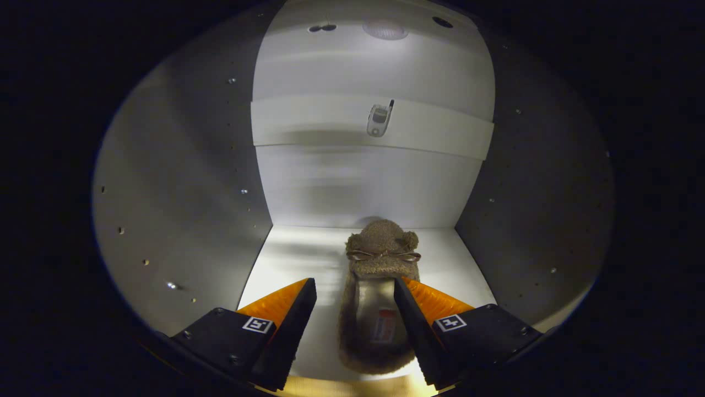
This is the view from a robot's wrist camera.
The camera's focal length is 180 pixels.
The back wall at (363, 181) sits 0.255 metres from the camera.
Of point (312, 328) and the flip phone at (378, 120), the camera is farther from the flip phone at (378, 120).
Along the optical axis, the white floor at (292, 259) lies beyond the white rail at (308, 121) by 0.050 metres.
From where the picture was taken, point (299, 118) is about 0.193 metres away.
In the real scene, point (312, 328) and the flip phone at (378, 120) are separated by 0.295 metres, point to point.
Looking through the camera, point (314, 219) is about 0.301 metres away.
